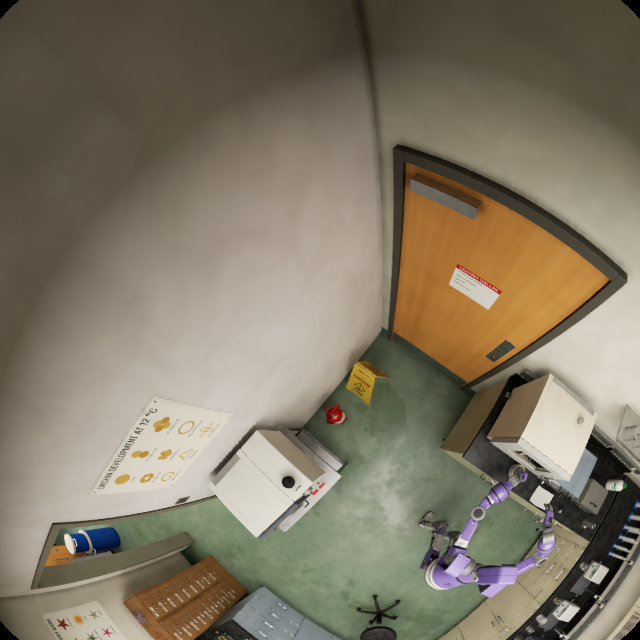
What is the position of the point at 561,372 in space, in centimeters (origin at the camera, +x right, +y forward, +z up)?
(140.9, 106.8, -30.6)

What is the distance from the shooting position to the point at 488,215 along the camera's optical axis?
0.80 metres

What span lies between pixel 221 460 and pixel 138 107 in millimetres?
1789

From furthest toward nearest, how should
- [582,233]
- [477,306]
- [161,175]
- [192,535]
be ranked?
[192,535] > [477,306] > [582,233] > [161,175]

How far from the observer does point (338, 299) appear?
148.4 cm

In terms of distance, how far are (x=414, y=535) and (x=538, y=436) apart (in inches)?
69.93

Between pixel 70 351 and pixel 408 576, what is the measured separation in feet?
10.40

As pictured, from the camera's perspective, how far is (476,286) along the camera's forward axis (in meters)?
1.16

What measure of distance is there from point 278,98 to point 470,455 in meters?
2.05

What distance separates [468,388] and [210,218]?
2.50m

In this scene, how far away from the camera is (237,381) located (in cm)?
113.0

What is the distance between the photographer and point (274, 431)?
1707 millimetres

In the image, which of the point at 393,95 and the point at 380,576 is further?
the point at 380,576

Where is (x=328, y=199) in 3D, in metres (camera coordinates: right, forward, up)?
(0.032, 0.914, 0.447)

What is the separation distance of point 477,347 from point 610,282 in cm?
112.5

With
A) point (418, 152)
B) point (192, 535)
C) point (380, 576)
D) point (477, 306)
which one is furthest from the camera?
point (192, 535)

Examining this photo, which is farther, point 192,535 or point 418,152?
point 192,535

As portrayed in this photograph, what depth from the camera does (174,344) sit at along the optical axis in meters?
0.73

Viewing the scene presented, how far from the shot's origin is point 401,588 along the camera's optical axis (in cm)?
160.9

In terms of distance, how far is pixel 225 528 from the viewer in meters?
2.21

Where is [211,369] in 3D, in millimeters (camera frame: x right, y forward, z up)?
(-412, 937, -188)

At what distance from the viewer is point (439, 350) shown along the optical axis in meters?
2.08

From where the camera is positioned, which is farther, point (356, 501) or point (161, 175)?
point (356, 501)
